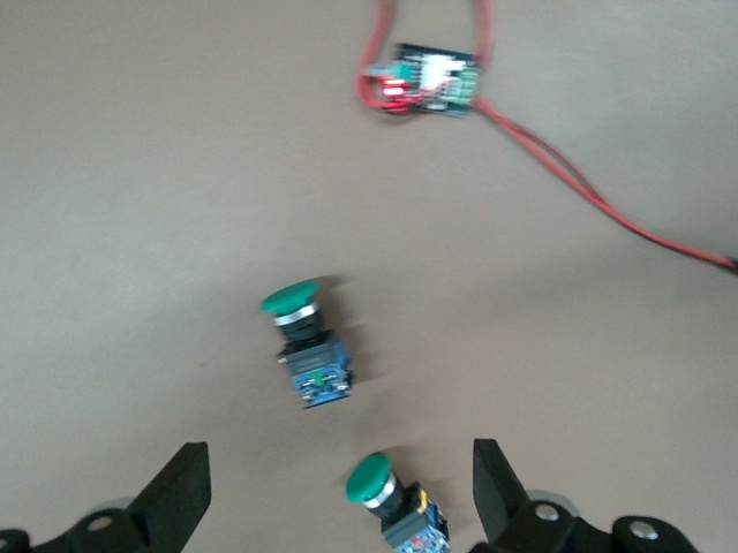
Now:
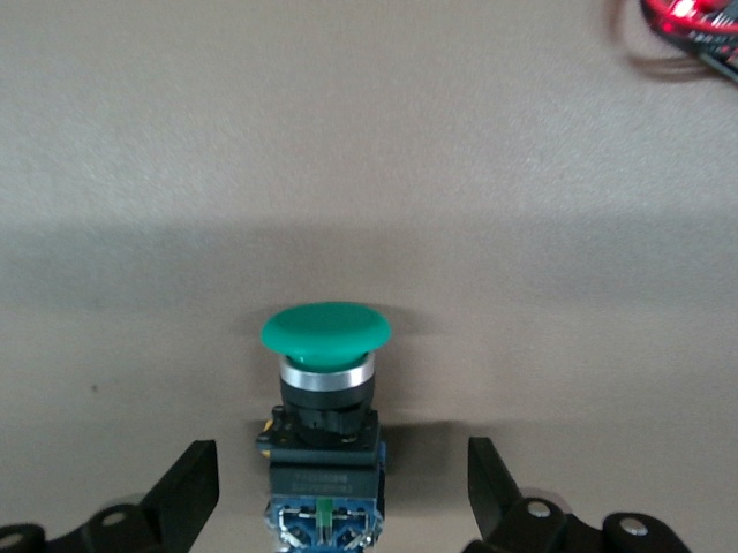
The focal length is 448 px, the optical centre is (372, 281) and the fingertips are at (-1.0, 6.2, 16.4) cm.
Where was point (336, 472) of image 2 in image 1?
[313, 357]
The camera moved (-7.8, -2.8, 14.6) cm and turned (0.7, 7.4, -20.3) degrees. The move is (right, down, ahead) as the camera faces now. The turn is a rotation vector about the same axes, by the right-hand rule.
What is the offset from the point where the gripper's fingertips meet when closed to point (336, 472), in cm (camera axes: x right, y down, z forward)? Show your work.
Match in image 1: (313, 357)
Lens distortion: small
Corrected for the turn = (313, 357) rotated by (-0.7, -7.4, 20.3) degrees = (229, 328)
Parallax in y = 328 - 472 = -144 px
Pixels from centre = 328 - 281 = 47 px
Depth = (focal length * move down - pixels from centre * move ahead) / parallax = (448 * (-2.8) - 47 * 14.6) / (-144) = (-1254.4 - 686.2) / (-144) = -1940.6 / (-144) = 13.5 cm
Right of the camera = (x - centre x) * depth / focal length = (336 - 372) * 13.5 / 448 = -1.1 cm
Down from the camera = (y - centre y) * depth / focal length = (472 - 281) * 13.5 / 448 = 5.8 cm
From the fingertips = (right, down, depth) - fingertips = (-1.1, 5.8, 13.5) - (-1.0, 6.2, 16.4) = (-0.1, -0.4, -2.9) cm
Between the fingers? maybe
